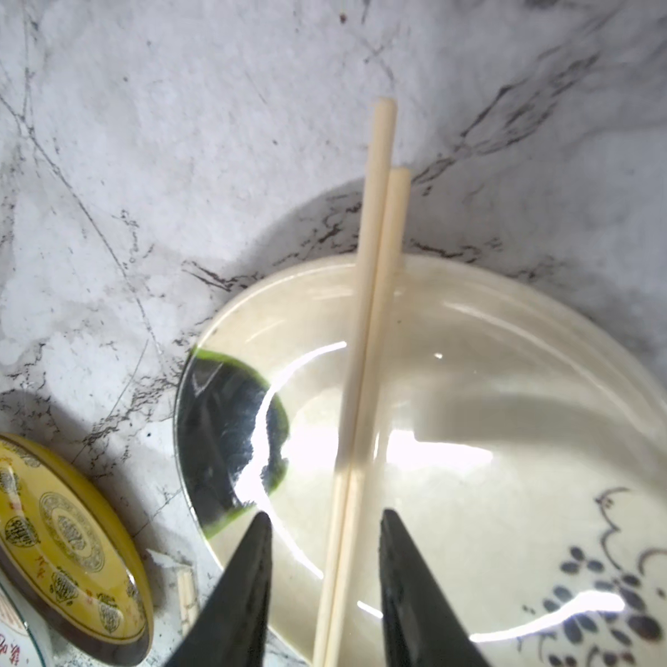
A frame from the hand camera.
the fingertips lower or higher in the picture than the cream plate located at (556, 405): lower
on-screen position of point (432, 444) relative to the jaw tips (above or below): above
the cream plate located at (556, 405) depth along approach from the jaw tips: 1 cm
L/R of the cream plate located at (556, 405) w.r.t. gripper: right
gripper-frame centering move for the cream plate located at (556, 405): right 5 cm; up 3 cm
